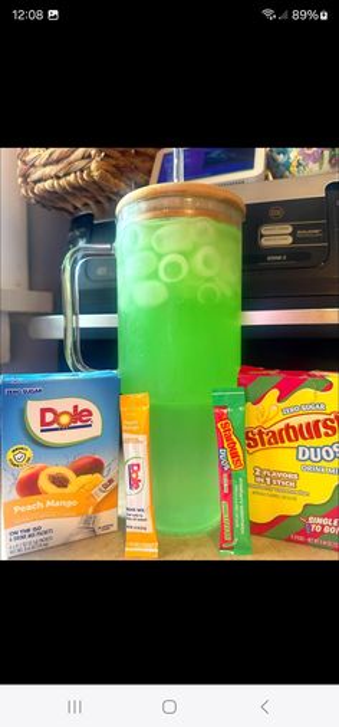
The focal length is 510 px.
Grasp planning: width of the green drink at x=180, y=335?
Measured across, the green drink at x=180, y=335 comes to 91 mm.

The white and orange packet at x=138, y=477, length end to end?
Judging from the image, the white and orange packet at x=138, y=477 is about 121 mm long.

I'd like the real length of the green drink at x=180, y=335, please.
Based on the photo, the length of the green drink at x=180, y=335 is estimated at 269 mm.

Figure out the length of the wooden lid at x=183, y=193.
Physically, the wooden lid at x=183, y=193 is about 88 mm in length.

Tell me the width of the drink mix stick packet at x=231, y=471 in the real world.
The drink mix stick packet at x=231, y=471 has a width of 19 mm.

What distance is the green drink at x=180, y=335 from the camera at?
The distance between the lens and the green drink at x=180, y=335 is 390 mm.

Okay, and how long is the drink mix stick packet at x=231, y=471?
The longest side of the drink mix stick packet at x=231, y=471 is approximately 121 mm.

